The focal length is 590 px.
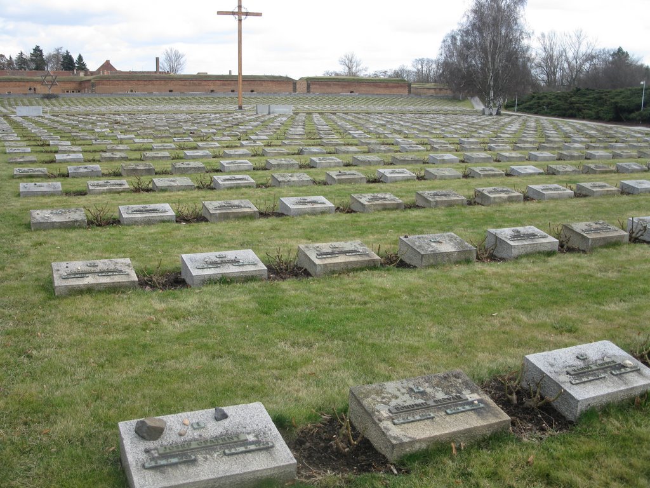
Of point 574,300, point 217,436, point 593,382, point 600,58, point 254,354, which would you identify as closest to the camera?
point 217,436

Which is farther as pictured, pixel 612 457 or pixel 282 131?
pixel 282 131

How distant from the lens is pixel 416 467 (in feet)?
9.50

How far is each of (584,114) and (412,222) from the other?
28662mm

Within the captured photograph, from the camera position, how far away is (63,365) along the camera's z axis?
156 inches

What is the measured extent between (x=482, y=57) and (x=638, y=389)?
40147 millimetres

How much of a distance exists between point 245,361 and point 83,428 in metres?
1.18

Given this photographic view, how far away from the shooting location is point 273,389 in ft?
12.2

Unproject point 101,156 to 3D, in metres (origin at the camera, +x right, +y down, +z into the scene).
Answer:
(-4.96, -1.94, 13.22)

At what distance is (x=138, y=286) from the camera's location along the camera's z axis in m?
5.42

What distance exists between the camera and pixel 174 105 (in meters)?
36.5

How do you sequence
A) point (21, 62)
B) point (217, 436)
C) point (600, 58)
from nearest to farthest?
point (217, 436)
point (600, 58)
point (21, 62)

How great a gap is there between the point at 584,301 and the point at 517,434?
8.41ft

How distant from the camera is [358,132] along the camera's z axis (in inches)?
794

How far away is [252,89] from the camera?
5181 cm

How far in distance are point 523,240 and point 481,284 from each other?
1319mm

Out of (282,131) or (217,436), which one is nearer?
(217,436)

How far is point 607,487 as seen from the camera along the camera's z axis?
282cm

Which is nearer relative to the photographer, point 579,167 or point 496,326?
point 496,326

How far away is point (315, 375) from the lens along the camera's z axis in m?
3.93

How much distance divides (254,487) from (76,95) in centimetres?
4401

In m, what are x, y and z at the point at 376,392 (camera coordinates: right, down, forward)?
(0.28, 0.82, 3.29)

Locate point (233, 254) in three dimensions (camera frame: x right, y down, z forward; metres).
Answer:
(-0.91, 0.10, 5.96)
